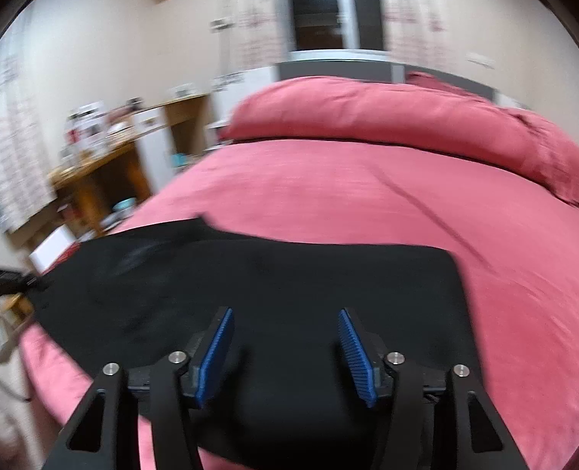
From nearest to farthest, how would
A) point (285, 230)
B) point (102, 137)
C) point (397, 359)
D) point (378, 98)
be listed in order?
point (397, 359) < point (285, 230) < point (378, 98) < point (102, 137)

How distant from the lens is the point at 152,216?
39.3 centimetres

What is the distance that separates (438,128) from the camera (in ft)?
1.66

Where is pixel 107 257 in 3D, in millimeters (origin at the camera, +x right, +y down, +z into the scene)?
(-256, 27, 258)

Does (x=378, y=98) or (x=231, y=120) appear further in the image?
(x=231, y=120)

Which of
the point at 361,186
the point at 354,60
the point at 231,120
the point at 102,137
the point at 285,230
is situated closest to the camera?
the point at 285,230

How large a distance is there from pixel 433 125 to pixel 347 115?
25.1 centimetres

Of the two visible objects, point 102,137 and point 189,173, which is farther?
point 102,137

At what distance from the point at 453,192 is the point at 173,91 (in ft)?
7.98

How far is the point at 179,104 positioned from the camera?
5.363ft

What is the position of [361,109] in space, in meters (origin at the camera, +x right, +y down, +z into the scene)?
(0.202, -0.353, 0.571)

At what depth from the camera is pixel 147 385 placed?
5.7 cm

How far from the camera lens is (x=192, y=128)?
2.03 m

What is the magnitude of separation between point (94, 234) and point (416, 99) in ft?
4.91

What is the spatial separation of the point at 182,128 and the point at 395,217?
93.59 inches

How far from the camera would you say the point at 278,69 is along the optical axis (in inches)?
59.43

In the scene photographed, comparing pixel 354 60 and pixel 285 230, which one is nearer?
pixel 285 230

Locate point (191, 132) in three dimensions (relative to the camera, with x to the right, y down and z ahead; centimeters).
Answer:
(-97.6, -103.8, 205.6)

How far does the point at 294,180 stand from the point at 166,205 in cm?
25.5

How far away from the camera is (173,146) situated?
6.937ft

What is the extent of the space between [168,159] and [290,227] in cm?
159.2

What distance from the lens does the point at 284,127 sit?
67.3cm

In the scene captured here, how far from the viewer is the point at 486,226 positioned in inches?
10.08
